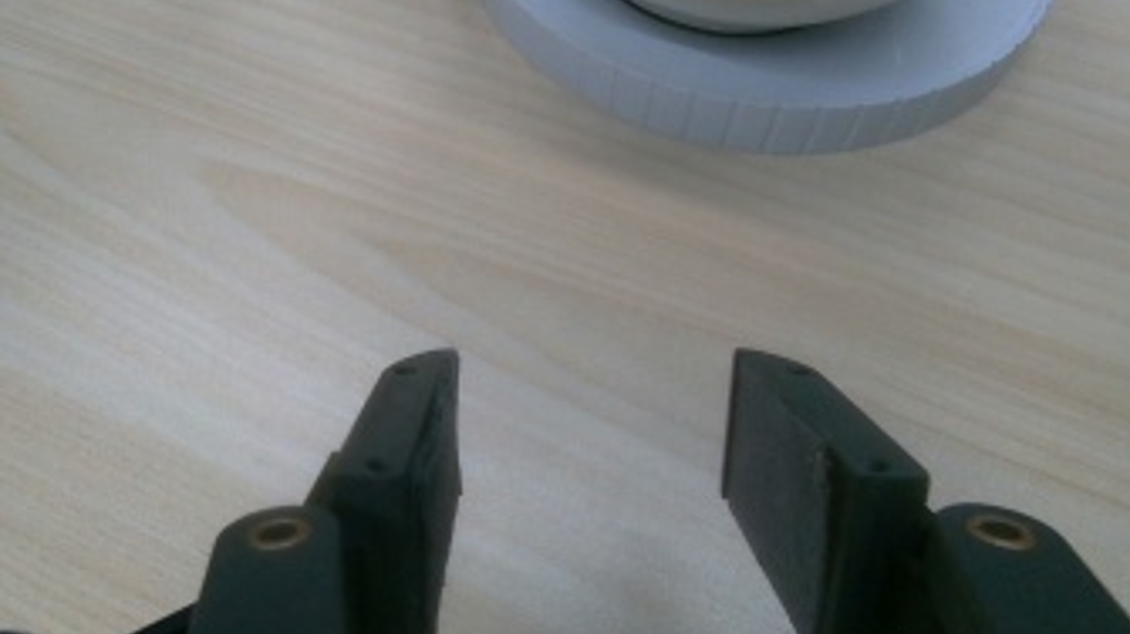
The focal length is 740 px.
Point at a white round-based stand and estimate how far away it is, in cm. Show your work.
Pixel: (841, 85)
Opposite edges: (524, 53), (1013, 53)
Apparent span = 1013 - 524 = 489 px
Physical span ≈ 12.3 cm
Depth = focal length · physical span / apparent span = 740 · 12.3 / 489 = 18.6 cm
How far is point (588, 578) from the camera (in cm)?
13.8
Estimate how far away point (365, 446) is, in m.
0.077
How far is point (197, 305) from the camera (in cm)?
16.2
